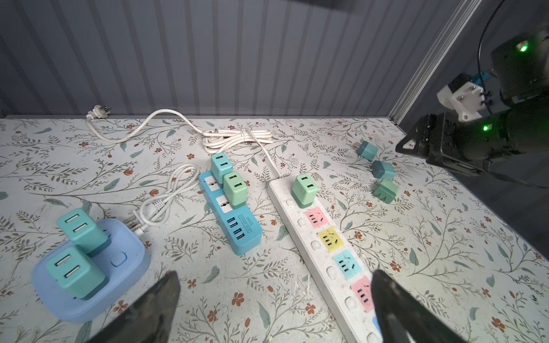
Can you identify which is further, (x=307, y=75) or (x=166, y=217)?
(x=307, y=75)

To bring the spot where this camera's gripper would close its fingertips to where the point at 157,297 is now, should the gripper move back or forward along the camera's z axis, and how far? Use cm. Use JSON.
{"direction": "back", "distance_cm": 1.7}

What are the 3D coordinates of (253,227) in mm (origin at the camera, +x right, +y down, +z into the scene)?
(-35, 85, 315)

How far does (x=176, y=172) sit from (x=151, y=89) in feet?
0.829

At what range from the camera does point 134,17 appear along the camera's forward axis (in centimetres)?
39.9

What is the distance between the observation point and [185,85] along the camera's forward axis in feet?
1.694

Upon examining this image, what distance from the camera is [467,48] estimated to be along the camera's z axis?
1.915 ft

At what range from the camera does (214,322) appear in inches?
9.81

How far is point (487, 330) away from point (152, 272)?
1.697 ft

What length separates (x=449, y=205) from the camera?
48.1 cm

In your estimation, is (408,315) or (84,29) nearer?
(408,315)

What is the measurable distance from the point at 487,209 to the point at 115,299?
0.795 m

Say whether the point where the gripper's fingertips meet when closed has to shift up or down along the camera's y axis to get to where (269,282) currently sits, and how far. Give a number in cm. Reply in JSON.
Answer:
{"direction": "down", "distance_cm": 10.7}

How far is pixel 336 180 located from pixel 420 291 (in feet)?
0.795

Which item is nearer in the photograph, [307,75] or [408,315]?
[408,315]

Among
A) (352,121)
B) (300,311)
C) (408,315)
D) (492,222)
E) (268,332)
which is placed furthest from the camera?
(352,121)

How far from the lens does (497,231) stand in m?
0.449

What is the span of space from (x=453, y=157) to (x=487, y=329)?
0.260 m

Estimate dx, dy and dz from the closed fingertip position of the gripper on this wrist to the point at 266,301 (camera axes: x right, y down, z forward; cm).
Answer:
(-1.2, 12.3, 18.1)

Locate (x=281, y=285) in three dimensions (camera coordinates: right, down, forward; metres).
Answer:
(0.010, 0.162, 0.293)

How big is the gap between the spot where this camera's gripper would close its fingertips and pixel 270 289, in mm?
223

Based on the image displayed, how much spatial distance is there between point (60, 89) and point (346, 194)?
70.1cm

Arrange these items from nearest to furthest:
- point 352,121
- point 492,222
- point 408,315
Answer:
1. point 408,315
2. point 492,222
3. point 352,121

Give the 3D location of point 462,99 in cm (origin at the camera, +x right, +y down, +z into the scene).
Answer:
(31.0, -11.0, 31.7)

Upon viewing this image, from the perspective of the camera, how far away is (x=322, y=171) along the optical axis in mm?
481

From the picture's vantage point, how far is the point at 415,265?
35.4 centimetres

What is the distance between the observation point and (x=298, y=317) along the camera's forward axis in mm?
269
